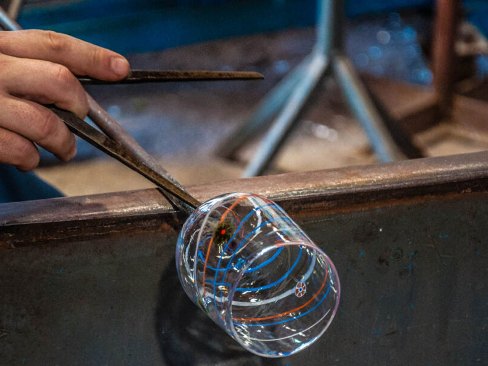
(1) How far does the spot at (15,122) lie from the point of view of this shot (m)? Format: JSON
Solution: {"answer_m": 0.563}
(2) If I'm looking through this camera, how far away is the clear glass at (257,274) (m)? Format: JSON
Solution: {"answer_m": 0.581}
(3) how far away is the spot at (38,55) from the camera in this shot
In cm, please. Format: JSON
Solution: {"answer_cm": 57.7}
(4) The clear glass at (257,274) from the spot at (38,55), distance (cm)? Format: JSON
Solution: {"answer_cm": 19.8}
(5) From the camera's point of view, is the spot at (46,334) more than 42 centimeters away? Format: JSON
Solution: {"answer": true}
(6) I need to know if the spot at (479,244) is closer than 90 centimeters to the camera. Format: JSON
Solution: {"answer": true}
